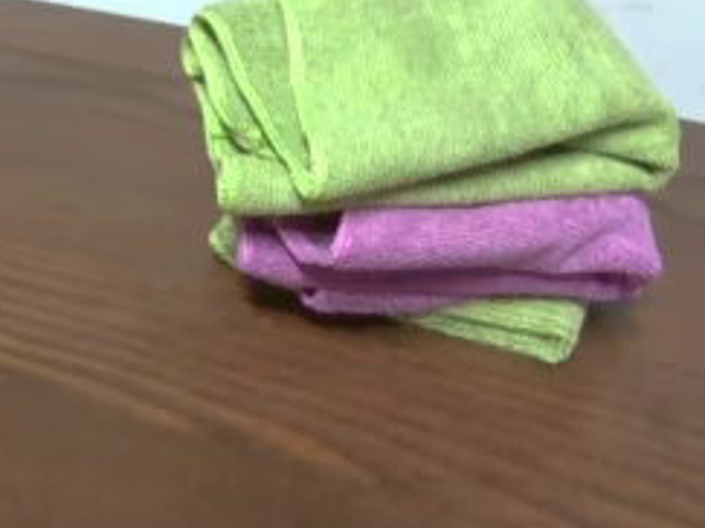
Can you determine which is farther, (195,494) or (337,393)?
(337,393)

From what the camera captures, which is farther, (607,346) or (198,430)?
(607,346)

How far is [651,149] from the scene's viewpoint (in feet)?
1.146

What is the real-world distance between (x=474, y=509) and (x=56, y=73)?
0.369m

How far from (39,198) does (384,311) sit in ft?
0.582

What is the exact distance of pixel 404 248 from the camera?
0.332 m

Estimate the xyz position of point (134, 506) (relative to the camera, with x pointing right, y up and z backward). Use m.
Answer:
(-0.070, -0.078, -0.292)

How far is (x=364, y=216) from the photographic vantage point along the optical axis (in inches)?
12.95

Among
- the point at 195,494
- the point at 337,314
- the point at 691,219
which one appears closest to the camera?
the point at 195,494

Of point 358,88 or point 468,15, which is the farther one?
point 468,15

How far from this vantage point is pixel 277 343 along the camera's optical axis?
0.372 m

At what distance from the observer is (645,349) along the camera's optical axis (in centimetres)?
41.0

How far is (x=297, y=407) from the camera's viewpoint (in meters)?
0.344

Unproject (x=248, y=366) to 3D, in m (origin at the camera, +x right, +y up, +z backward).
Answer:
(-0.041, -0.039, -0.359)

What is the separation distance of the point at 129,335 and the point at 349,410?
0.091m

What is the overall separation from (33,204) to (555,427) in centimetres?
24.8

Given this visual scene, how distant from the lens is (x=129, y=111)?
51.7 centimetres

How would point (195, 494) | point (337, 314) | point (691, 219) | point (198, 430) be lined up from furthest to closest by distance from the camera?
point (691, 219) > point (337, 314) > point (198, 430) > point (195, 494)

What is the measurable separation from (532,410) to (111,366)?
158mm

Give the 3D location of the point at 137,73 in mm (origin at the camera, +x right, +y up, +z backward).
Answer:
(-130, 114, -562)

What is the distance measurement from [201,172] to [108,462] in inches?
7.96

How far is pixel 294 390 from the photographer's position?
0.352 metres

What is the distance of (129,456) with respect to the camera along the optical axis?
31.0 centimetres
